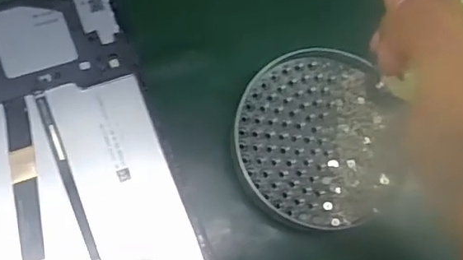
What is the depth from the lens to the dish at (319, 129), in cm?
33.9
